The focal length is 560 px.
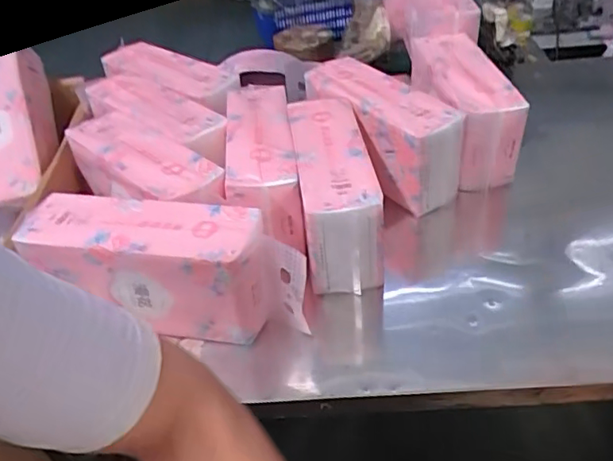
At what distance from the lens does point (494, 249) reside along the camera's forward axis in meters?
0.826

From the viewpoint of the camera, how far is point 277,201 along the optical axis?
655 mm

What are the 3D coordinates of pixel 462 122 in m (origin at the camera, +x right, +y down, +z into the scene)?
(0.208, -0.144, 0.747)

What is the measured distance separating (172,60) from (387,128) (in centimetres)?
35.9

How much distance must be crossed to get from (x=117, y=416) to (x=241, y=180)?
366mm

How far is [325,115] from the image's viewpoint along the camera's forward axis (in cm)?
73.5

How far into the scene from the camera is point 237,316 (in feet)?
1.938

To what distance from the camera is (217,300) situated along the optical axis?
0.580 m

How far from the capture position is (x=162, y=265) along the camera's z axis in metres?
0.561

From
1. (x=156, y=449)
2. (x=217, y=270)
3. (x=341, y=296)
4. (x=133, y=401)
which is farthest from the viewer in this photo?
(x=341, y=296)

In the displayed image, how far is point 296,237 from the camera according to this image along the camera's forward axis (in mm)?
679

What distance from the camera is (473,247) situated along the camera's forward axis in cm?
81.9

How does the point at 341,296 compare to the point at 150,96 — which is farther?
the point at 150,96

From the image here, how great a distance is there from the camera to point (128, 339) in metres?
0.316

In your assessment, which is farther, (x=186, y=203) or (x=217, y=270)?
(x=186, y=203)

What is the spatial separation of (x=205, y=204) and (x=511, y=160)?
443 mm

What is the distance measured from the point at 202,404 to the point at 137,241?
10.26 inches

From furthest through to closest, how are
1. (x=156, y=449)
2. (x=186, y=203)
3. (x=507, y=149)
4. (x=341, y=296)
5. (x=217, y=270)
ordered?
1. (x=507, y=149)
2. (x=341, y=296)
3. (x=186, y=203)
4. (x=217, y=270)
5. (x=156, y=449)

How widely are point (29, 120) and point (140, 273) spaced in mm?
402

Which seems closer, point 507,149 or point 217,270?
point 217,270

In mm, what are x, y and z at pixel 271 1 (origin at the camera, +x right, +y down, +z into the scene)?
(-131, -848, 2077)

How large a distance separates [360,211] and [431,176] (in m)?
0.205

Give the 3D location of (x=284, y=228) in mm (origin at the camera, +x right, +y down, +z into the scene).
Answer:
(-27, -2, 682)
